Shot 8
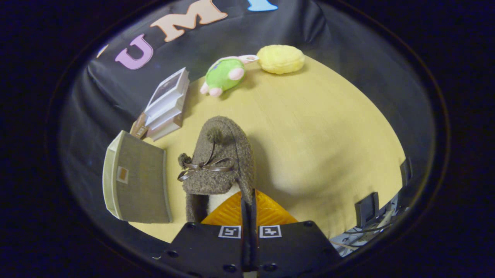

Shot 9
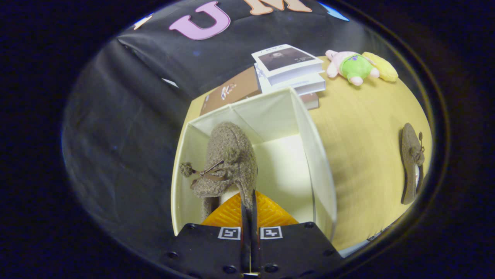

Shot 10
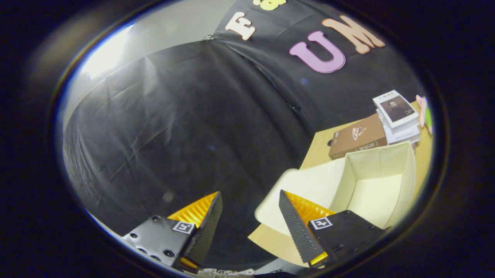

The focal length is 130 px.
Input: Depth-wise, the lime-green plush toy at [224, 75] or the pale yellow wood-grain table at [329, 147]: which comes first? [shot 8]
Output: The pale yellow wood-grain table is closer.
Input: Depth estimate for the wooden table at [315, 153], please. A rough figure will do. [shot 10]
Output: Its depth is about 26 inches.
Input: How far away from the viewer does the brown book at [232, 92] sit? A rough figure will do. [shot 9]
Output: Roughly 15 inches from the viewpoint.
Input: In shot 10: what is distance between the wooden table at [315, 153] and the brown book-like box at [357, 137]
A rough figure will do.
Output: About 11 inches.
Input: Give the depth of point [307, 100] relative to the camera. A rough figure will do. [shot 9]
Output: I'd estimate 11 inches.
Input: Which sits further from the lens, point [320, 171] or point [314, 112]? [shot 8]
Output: It would be point [314, 112].
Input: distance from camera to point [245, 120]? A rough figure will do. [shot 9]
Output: It's about 9 inches away.
